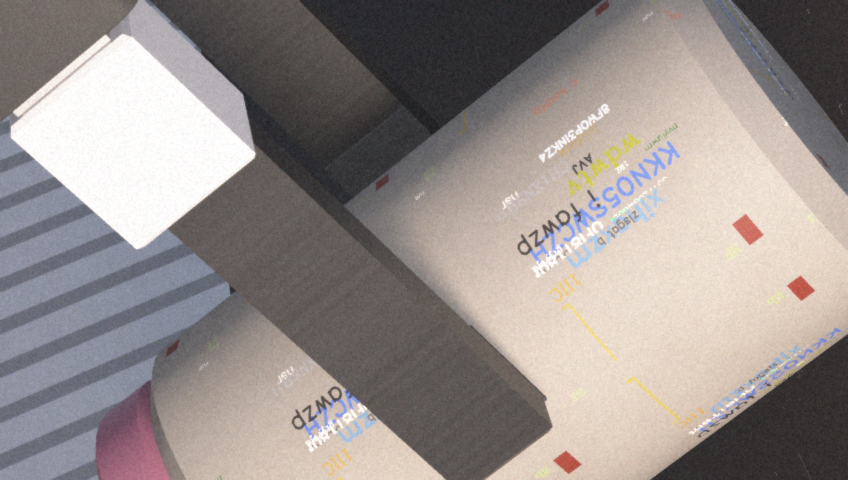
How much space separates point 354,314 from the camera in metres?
0.481

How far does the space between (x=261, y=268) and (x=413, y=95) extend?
1.297ft

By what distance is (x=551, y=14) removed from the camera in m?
0.755

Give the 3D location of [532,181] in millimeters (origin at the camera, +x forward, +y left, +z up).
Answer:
(511, -20, 11)

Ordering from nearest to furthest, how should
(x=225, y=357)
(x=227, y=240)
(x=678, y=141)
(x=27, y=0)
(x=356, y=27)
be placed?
(x=27, y=0) < (x=227, y=240) < (x=678, y=141) < (x=225, y=357) < (x=356, y=27)

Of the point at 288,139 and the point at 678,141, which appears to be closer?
the point at 678,141

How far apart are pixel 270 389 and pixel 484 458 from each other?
4.8cm

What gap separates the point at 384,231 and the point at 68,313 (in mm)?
1739

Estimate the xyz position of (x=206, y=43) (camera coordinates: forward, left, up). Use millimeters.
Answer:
(553, 43, 39)

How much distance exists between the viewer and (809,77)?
646mm

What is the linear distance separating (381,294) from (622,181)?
2.10 inches

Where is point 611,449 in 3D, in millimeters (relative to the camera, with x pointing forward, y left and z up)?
(522, -35, -39)

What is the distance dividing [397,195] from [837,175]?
84 millimetres

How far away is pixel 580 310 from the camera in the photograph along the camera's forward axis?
19.98 inches

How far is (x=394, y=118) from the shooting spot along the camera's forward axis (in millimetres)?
568

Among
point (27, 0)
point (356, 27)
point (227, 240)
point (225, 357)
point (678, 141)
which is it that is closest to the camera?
point (27, 0)

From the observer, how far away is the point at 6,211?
2335 mm

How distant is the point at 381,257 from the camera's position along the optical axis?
480 millimetres

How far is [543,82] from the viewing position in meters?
0.522

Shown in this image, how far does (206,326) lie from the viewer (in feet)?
1.802

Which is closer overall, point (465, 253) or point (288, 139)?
point (465, 253)

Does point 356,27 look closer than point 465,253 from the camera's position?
No
